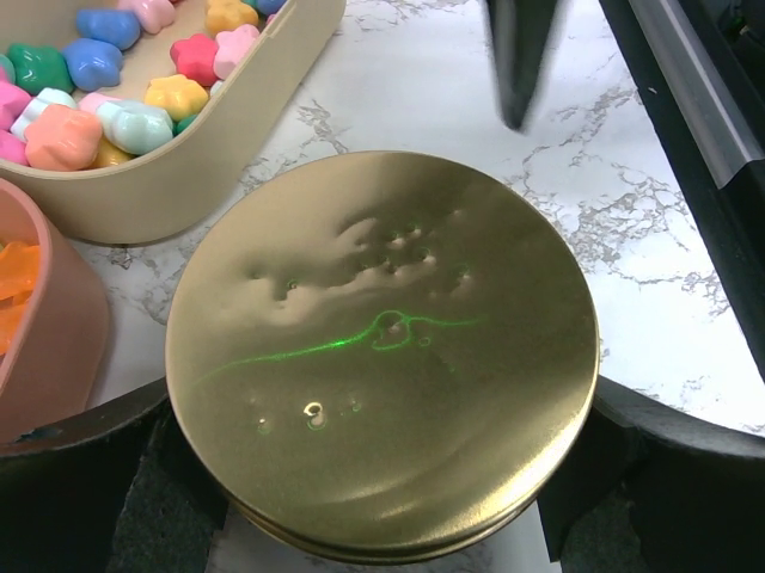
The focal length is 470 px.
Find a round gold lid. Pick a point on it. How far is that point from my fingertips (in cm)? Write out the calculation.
Where the fingertips would meet: pixel (384, 346), depth ≈ 14.9 cm
Round gold lid: pixel (384, 328), depth ≈ 8.6 cm
Ahead = object depth − fingertip depth = 8.6 − 14.9 = -6.3 cm
Right of the fingertips ≈ 0.1 cm
Down from the fingertips ≈ -1.1 cm
Distance = √(ahead² + right² + down²) = √((-6.3)² + 0.1² + (-1.1)²) = 6.4 cm
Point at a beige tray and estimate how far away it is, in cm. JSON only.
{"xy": [145, 199], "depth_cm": 14.5}
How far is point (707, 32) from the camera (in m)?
0.253
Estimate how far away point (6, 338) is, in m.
0.136
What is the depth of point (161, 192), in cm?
14.7
